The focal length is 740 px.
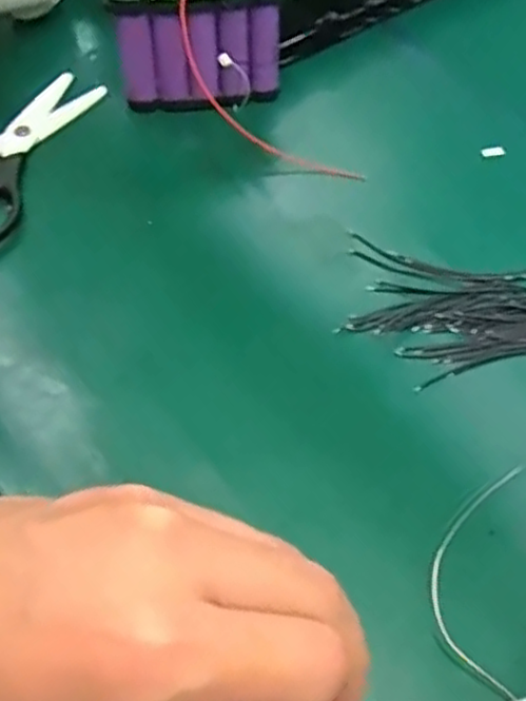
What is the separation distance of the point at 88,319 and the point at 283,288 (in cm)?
11.3

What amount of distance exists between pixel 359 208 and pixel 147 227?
6.87 inches

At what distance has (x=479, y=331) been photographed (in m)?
0.414

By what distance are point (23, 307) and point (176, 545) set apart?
29.8cm

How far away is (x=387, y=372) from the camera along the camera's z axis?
0.400m

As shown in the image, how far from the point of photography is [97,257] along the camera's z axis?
445 mm

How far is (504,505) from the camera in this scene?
34.0 cm

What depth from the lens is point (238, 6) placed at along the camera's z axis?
489mm

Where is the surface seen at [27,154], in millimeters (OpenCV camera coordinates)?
(-159, -133, 500)

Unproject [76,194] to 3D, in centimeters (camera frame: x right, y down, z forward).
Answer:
(-12.0, -10.0, 47.4)

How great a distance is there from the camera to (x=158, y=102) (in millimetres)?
531

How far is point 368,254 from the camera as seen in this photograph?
1.483 feet

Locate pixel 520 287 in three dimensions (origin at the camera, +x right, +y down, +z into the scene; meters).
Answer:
(0.150, -0.037, 0.432)

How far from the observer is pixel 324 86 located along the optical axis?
1.895 ft

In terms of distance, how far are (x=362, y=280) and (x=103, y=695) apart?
0.329 metres

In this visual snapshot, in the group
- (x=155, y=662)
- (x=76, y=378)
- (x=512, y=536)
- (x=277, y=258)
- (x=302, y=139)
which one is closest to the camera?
(x=155, y=662)

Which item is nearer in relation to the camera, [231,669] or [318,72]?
[231,669]

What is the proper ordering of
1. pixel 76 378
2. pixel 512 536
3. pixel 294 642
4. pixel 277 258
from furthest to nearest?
pixel 277 258, pixel 76 378, pixel 512 536, pixel 294 642

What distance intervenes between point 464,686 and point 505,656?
0.85 inches

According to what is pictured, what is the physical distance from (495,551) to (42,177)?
36.0cm

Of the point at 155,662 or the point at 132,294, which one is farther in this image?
the point at 132,294

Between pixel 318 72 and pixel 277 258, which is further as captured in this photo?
pixel 318 72

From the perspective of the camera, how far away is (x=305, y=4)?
21.55 inches
